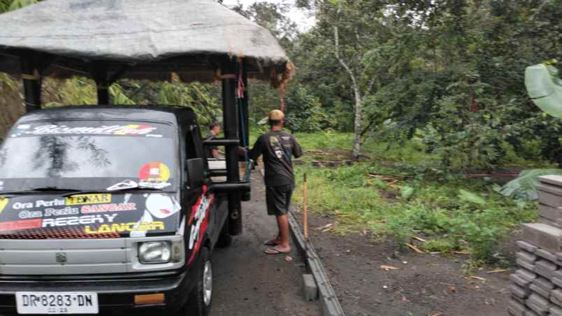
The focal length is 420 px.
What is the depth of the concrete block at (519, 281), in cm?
356.7
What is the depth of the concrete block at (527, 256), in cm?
350.2
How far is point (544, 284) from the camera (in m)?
3.26
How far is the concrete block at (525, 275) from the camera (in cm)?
348.7
